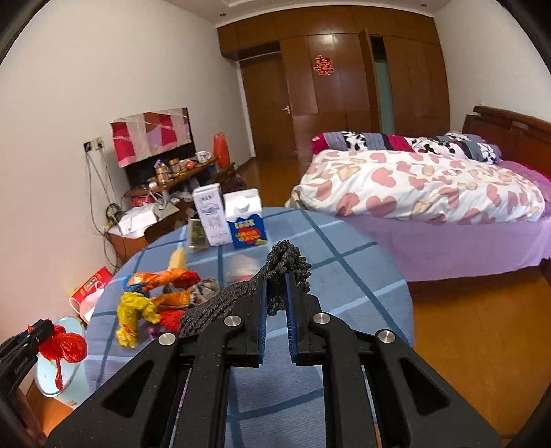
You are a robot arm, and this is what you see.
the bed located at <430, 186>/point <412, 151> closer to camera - the bed located at <430, 186>
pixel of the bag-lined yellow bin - bag-lined yellow bin not visible
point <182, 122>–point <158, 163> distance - 0.55 m
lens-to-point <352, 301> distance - 0.27 m
